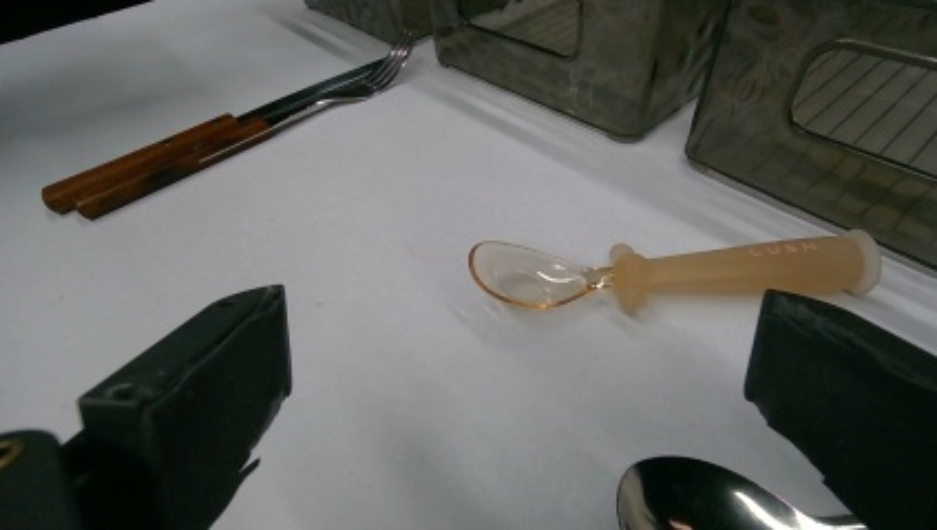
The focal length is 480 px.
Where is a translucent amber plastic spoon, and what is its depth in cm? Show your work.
Pixel: (814, 266)
Edge pixels: (476, 279), (878, 267)
Span in pixels = √((878 − 476)² + (279 − 267)²) = 402 px
Actual span ≈ 12.9 cm
Distance = focal length × actual span / span in pixels = 480 × 12.9 / 402 = 15.4 cm
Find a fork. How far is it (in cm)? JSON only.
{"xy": [124, 179], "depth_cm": 23.6}
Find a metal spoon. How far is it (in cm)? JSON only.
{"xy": [681, 493], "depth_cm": 10.8}
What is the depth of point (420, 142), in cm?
24.5
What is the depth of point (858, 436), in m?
0.069
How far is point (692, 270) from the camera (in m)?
0.159
